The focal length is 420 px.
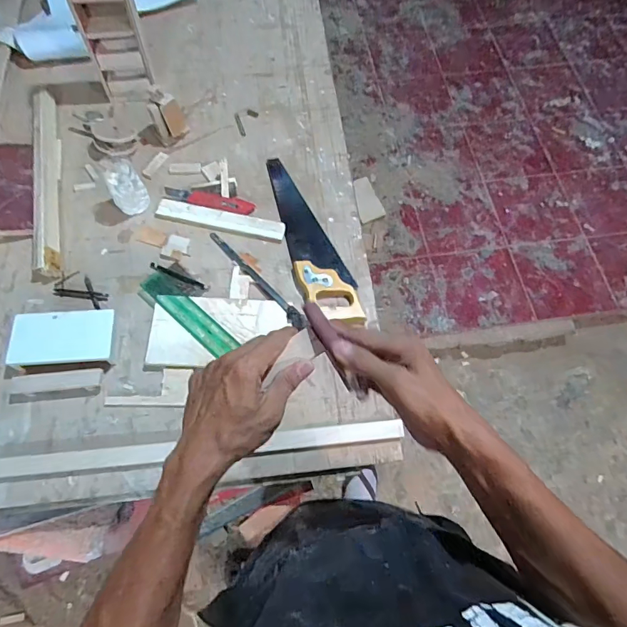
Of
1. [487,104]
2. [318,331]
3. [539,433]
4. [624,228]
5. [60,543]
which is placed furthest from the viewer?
[487,104]

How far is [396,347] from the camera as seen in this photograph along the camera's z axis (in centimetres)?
37.0

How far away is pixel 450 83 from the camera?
1.976 metres

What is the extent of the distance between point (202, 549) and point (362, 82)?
198.1 cm

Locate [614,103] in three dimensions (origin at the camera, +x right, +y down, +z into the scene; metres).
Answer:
(1.399, -0.976, 1.962)

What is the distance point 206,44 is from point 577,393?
1584mm

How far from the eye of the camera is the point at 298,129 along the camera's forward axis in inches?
38.49

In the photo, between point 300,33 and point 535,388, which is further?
point 535,388

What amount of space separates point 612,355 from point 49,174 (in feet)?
5.864

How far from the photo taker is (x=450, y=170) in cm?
174.0

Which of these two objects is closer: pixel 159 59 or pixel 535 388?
pixel 159 59

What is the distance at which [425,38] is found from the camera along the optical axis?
6.899ft

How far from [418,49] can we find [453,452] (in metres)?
2.280

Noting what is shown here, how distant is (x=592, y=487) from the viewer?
4.428 ft

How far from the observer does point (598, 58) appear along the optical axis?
6.833 feet

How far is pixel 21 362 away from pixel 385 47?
83.31 inches

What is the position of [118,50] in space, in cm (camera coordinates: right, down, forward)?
(-42.3, -57.0, 90.0)

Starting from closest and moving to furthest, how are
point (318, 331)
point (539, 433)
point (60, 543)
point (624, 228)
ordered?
point (318, 331)
point (60, 543)
point (539, 433)
point (624, 228)

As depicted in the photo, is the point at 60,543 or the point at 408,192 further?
the point at 408,192

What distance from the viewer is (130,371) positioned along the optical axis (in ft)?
2.378

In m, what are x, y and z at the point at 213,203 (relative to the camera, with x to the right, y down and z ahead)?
(-0.208, -0.229, 0.864)

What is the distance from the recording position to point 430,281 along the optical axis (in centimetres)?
150.0

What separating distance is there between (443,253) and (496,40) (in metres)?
1.361
